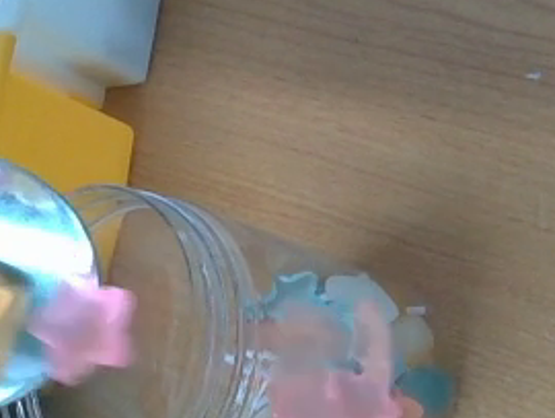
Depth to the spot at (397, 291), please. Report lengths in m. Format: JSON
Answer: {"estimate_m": 0.254}
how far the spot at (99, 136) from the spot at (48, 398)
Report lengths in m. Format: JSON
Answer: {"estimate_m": 0.165}
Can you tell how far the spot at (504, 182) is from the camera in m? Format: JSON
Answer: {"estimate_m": 0.243}
